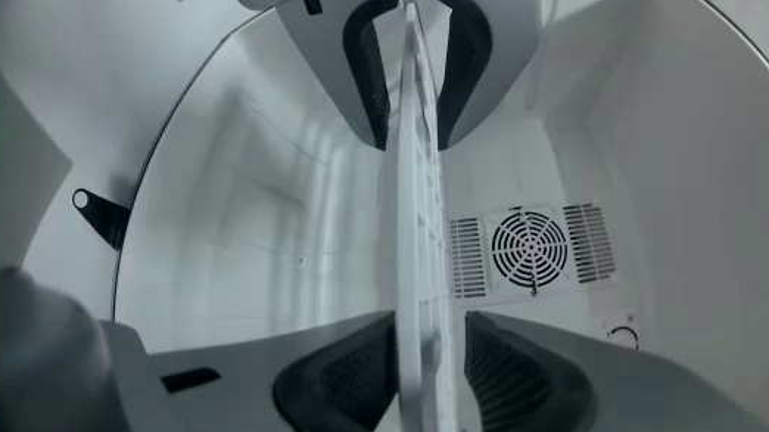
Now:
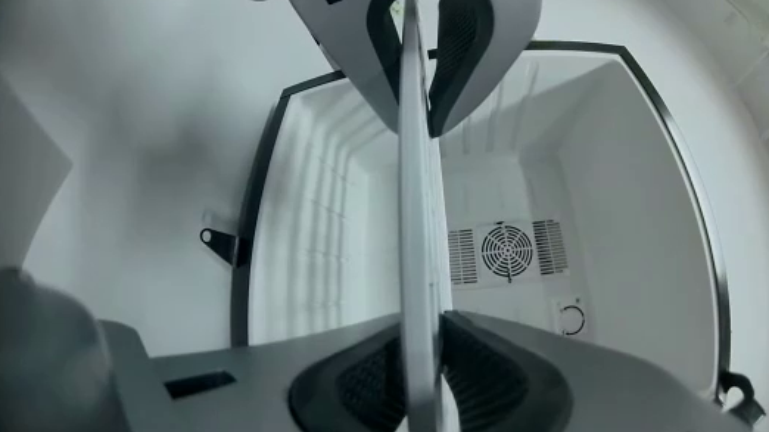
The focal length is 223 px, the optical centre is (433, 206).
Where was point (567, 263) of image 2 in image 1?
[615, 265]
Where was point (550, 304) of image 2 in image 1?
[592, 325]
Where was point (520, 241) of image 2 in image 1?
[549, 233]
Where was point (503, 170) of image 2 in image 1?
[519, 139]
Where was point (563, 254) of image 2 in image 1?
[608, 252]
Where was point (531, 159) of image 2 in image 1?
[555, 126]
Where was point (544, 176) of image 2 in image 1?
[574, 146]
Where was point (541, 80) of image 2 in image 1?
out of view
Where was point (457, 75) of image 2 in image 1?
on the gripper
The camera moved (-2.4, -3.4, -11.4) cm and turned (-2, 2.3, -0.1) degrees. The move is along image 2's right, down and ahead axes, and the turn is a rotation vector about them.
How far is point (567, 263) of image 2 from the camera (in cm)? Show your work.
In image 1: (615, 265)
Lens distortion: too large to triangulate
Depth by eye ≈ 34.0 cm
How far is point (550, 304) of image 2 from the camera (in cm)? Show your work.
In image 1: (592, 325)
Lens distortion: too large to triangulate
Depth by eye ≈ 32.6 cm
